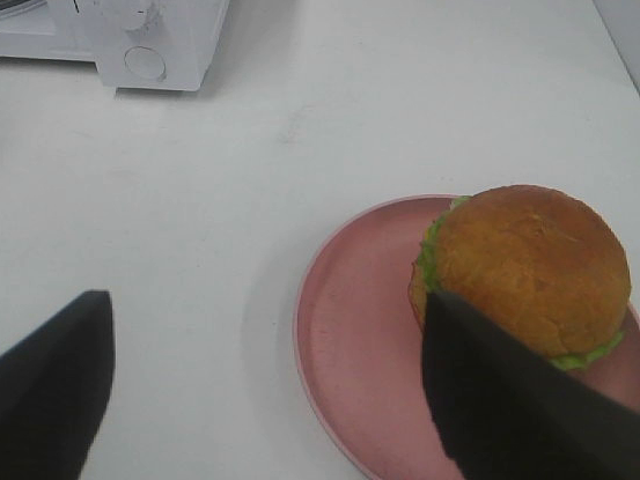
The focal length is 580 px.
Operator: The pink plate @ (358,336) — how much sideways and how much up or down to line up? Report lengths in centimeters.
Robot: 6.1 cm right, 15.3 cm down
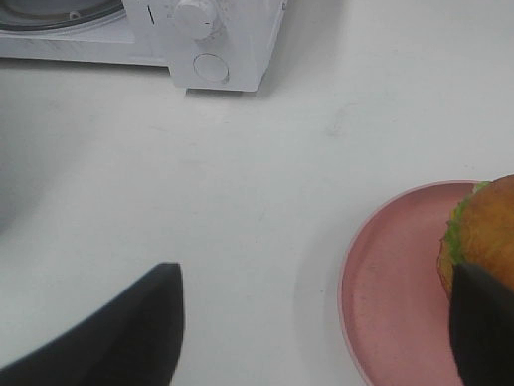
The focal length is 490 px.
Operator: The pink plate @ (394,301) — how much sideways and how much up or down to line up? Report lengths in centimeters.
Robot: 6.1 cm right, 15.3 cm down
